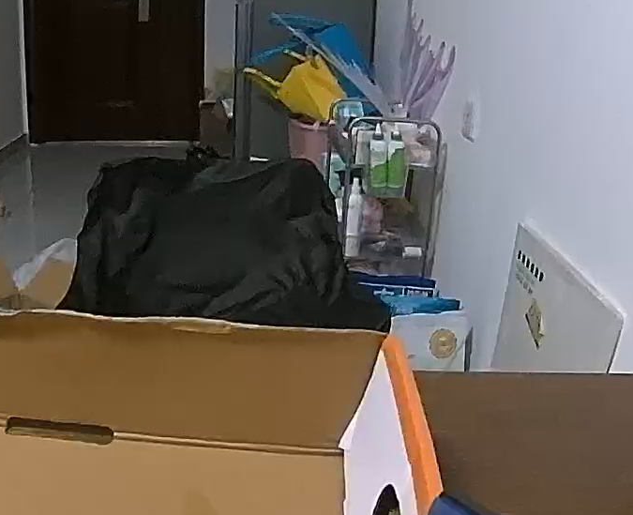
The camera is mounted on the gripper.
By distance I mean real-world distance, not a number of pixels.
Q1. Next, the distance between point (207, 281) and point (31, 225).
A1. about 1.82m

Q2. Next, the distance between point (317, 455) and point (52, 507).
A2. about 0.13m

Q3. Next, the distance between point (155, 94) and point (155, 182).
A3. about 3.24m

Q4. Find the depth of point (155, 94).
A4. about 4.37m

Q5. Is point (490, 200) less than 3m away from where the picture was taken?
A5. yes

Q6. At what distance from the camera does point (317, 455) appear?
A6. about 0.34m

